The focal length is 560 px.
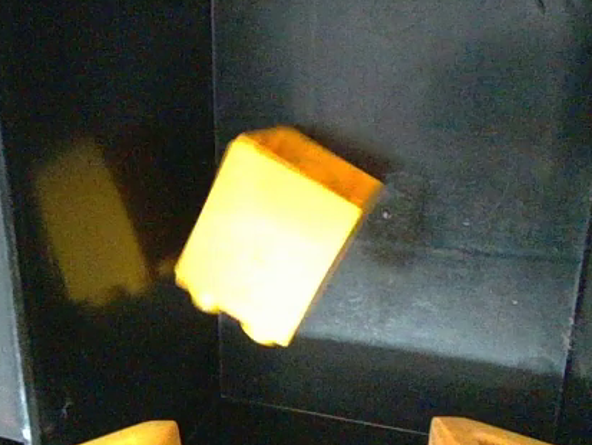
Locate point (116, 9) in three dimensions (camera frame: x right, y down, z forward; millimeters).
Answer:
(-35, -42, 111)

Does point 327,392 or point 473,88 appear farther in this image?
point 327,392

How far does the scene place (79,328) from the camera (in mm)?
108

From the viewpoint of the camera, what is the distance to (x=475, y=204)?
0.140 m

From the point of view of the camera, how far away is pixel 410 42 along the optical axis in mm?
136

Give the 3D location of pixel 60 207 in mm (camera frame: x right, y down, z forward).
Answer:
(-42, -3, 101)

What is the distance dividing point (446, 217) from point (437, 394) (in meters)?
0.051

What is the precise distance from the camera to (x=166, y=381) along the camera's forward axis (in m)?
0.142

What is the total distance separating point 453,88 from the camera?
0.135 m

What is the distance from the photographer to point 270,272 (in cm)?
12.5

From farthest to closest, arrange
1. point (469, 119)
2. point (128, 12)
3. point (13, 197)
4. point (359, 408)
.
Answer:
1. point (359, 408)
2. point (469, 119)
3. point (128, 12)
4. point (13, 197)

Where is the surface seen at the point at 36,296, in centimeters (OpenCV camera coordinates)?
(-4.5, 1.3, 9.7)

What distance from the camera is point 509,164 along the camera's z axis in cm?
13.6

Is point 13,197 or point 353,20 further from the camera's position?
point 353,20

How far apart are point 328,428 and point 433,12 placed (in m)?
0.116

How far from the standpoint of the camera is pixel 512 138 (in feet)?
0.440

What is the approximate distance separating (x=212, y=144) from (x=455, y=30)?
68 mm

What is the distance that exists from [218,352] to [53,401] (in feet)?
0.234

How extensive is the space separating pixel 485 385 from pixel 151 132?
0.108 meters

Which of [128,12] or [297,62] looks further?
[297,62]

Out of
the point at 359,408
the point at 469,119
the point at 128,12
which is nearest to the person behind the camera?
the point at 128,12

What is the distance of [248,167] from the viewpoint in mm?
121

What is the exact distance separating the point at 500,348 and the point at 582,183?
0.047 metres
